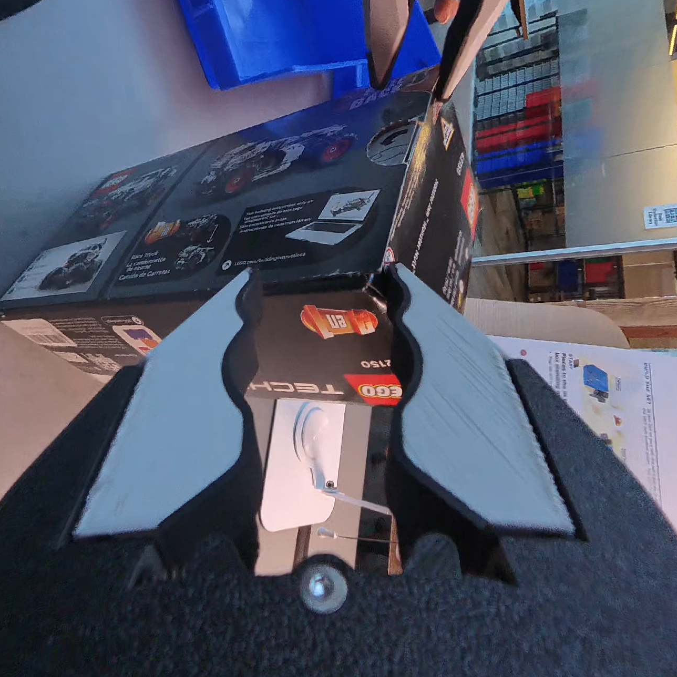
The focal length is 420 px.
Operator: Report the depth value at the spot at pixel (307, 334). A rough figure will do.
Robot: ~0.16 m
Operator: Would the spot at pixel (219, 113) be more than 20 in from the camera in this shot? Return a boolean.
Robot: false
